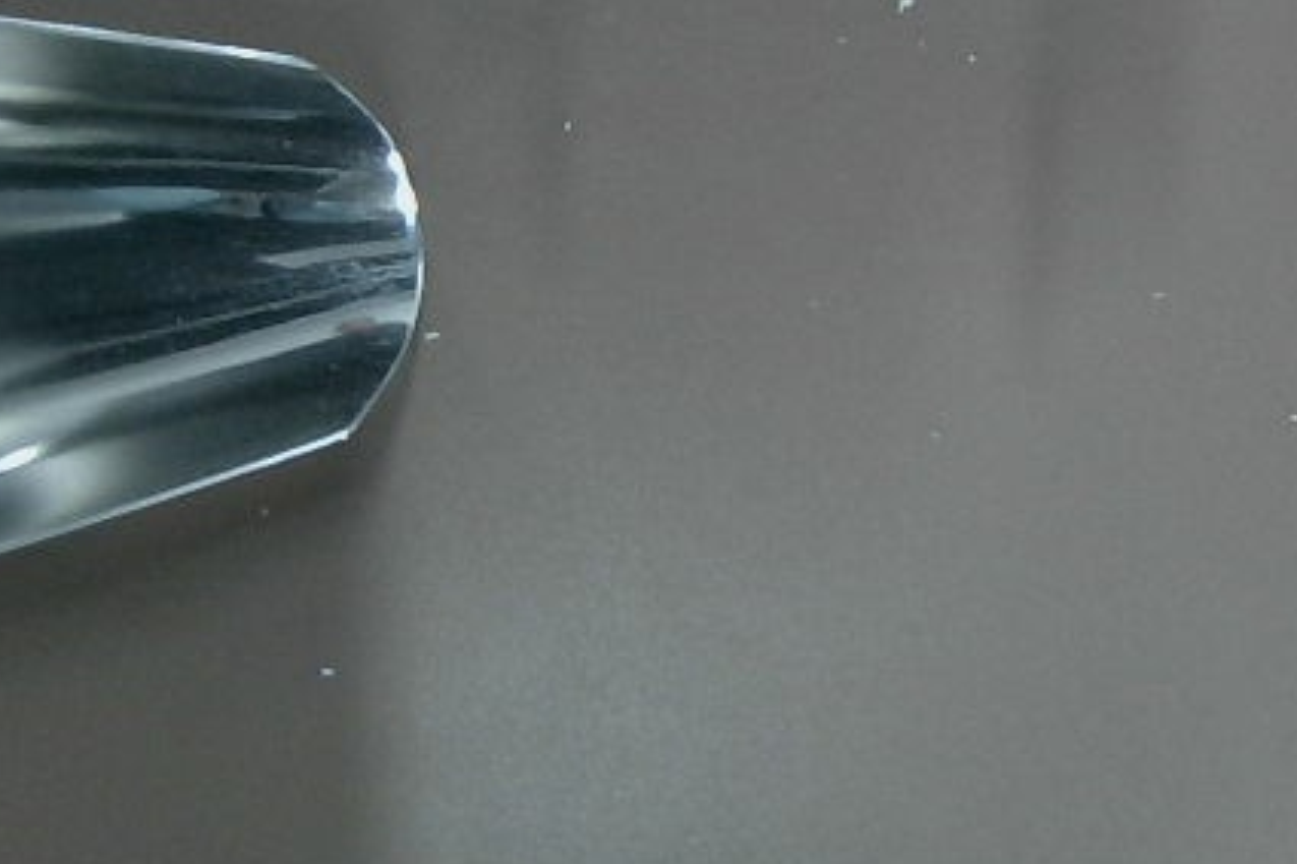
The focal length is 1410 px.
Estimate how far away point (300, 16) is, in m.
0.27
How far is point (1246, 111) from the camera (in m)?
0.30
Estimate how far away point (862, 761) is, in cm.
30.5
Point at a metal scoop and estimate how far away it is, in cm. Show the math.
Position in the image: (114, 267)
Endpoints: (112, 35), (112, 514)
Apparent size = 514 − 35 = 479 px
Real size ≈ 8.9 cm
Depth = focal length × real size / apparent size = 1410 × 8.9 / 479 = 26.2 cm
